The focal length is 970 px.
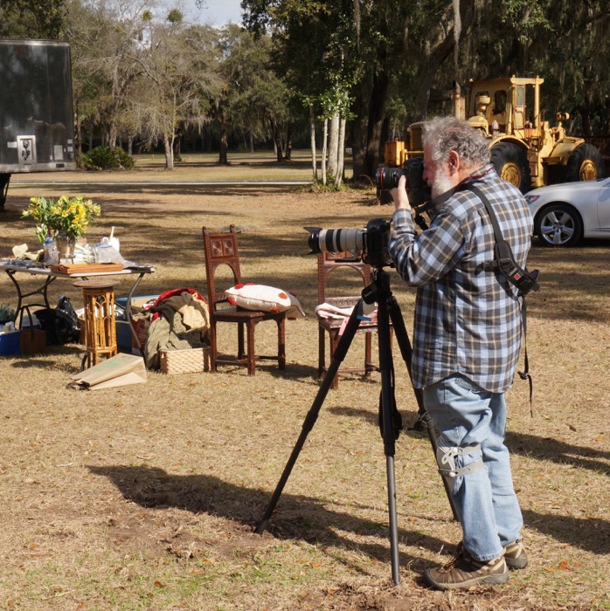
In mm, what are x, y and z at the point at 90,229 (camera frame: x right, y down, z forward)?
(-4386, -1545, 19750)

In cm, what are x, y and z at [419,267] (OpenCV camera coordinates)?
(41, -14, 344)

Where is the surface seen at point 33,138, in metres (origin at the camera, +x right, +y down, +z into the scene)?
(-4.48, -2.76, 15.94)

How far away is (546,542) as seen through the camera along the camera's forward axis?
4363 mm

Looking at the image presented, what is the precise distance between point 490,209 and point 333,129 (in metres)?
25.9

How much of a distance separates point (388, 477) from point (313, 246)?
996 millimetres

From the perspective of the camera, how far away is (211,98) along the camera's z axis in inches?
2404

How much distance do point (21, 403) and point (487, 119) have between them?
15286mm

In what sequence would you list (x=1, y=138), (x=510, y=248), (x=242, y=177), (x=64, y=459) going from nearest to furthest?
(x=510, y=248) < (x=64, y=459) < (x=1, y=138) < (x=242, y=177)

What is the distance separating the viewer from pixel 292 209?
24328 mm

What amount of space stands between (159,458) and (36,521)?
42.6 inches

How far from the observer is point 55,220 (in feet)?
26.2

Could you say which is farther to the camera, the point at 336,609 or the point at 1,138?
the point at 1,138

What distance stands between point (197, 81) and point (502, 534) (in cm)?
5670

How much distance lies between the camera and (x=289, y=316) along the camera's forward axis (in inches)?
305

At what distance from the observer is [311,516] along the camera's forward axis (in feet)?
15.4

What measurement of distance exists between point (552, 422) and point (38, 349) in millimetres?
4636

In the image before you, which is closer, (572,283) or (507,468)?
(507,468)

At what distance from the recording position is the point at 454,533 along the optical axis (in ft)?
14.6

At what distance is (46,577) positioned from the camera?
13.4 feet

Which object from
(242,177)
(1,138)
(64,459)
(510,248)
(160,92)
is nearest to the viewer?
(510,248)

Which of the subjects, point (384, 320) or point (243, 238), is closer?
point (384, 320)

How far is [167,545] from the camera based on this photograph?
437 centimetres
